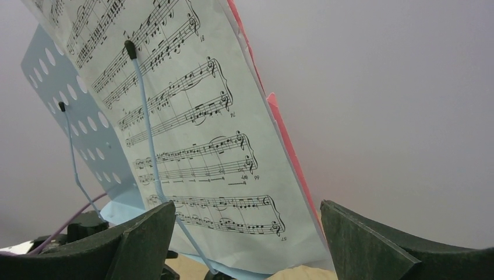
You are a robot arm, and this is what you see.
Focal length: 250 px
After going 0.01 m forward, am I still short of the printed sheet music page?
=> yes
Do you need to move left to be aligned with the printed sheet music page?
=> yes
